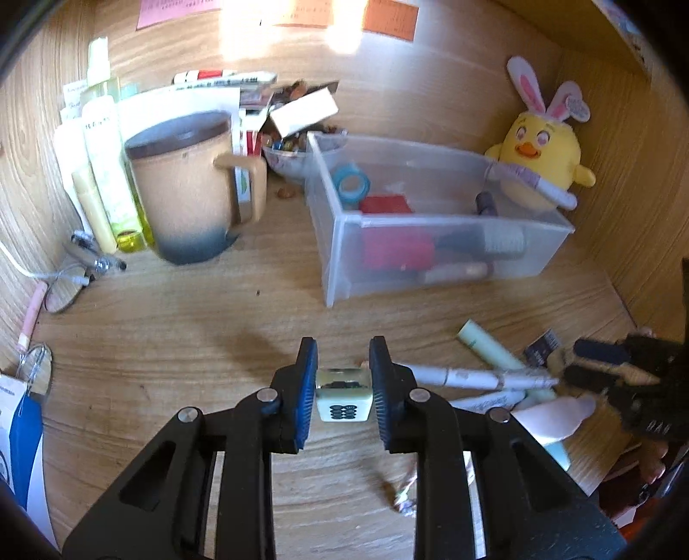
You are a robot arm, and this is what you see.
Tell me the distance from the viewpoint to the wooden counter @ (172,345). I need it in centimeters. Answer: Roughly 15.2cm.
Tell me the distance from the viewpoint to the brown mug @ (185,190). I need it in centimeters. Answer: Roughly 15.2cm.
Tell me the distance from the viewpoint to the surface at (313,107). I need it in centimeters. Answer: Roughly 25.2cm.
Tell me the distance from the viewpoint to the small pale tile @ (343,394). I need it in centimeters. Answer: Roughly 10.7cm.
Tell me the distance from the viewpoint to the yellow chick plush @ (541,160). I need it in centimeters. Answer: Roughly 28.8cm.
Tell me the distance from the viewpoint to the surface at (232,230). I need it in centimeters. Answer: Roughly 20.2cm.
